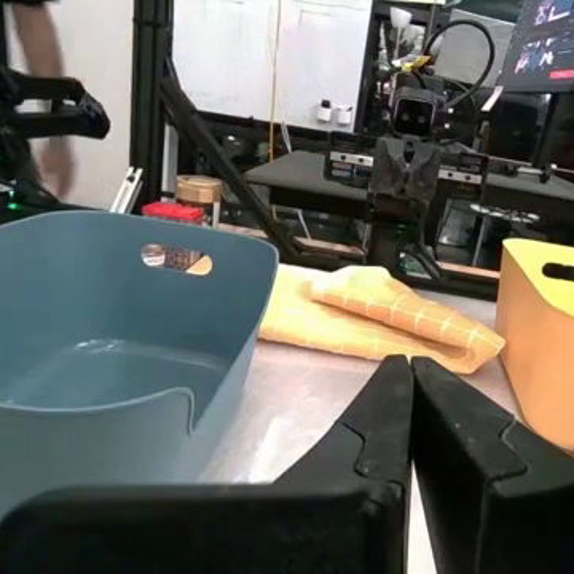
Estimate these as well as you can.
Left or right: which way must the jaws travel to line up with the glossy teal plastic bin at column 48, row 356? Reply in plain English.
To reach the glossy teal plastic bin at column 48, row 356, the hand has to go left.
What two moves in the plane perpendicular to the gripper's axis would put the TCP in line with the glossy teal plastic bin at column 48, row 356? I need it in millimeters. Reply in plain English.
The sideways and vertical offset from the gripper's axis to the glossy teal plastic bin at column 48, row 356 is 262mm to the left and 138mm down.
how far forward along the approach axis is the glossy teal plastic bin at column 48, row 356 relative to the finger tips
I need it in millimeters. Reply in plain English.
Depth-wise, along the approach, the glossy teal plastic bin at column 48, row 356 lies in front of the fingers by 266mm.
